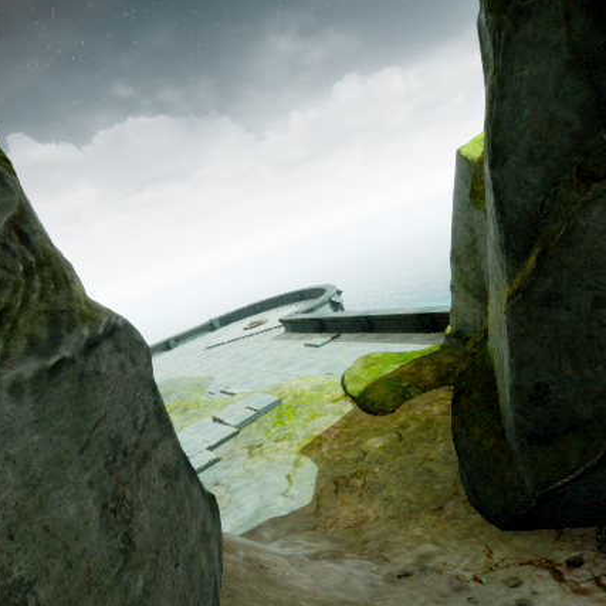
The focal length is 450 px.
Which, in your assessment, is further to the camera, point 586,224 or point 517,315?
point 517,315

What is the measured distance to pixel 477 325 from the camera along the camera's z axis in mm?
11708

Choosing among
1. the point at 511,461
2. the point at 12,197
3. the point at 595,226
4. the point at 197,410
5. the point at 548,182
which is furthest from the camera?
the point at 197,410

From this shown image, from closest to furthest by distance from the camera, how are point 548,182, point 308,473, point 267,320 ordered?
1. point 548,182
2. point 308,473
3. point 267,320

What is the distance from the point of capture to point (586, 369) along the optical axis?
472 cm

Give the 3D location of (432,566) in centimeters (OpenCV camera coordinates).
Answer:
(156, 316, 534)

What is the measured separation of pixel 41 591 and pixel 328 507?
7.01m

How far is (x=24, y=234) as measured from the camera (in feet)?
6.87

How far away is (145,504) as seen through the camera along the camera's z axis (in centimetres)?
214

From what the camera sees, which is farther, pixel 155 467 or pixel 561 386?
pixel 561 386

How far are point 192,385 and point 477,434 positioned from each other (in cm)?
1583

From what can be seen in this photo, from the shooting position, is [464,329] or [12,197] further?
[464,329]

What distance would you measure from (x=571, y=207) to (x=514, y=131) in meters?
1.11

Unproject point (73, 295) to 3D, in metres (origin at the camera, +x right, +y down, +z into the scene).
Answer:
(-0.95, -0.03, 1.97)

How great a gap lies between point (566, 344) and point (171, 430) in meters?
4.30

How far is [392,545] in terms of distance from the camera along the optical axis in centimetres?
612

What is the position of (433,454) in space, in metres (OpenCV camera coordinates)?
(2.43, 2.80, 8.20)

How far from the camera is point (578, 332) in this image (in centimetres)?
474

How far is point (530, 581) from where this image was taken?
15.3 feet

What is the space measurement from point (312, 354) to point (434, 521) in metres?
13.6

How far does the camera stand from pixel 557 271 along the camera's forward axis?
4752 mm

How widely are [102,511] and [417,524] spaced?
589cm

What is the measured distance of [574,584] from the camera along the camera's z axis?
14.7ft
